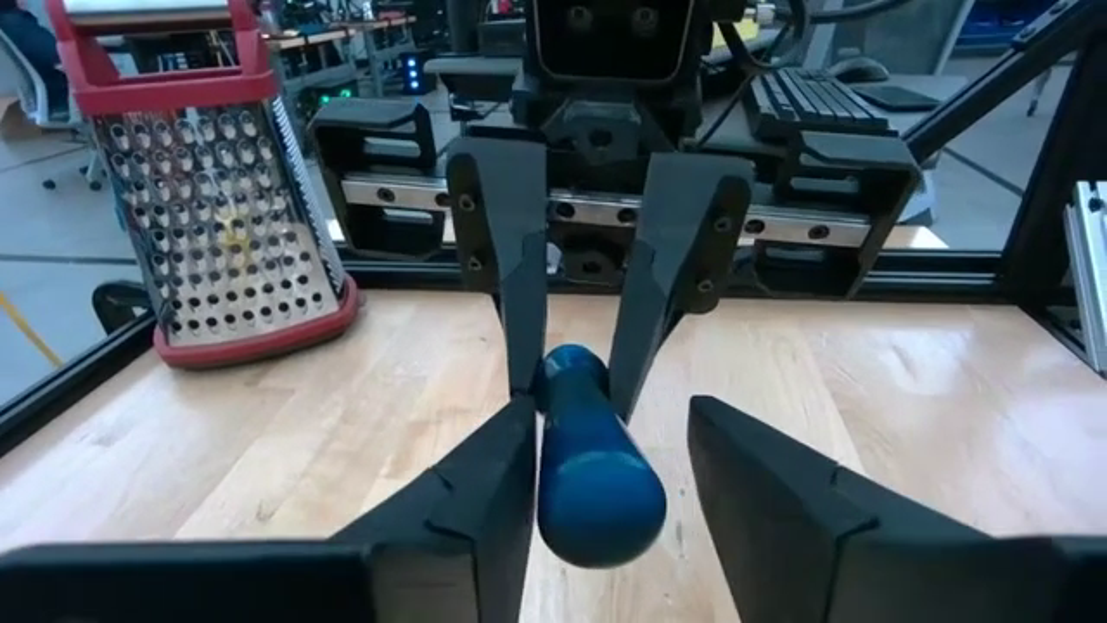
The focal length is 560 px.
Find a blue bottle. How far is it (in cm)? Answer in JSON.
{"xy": [595, 478], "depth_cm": 8.1}
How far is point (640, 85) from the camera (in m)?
0.179
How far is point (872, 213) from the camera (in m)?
0.169
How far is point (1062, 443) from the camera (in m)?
0.326
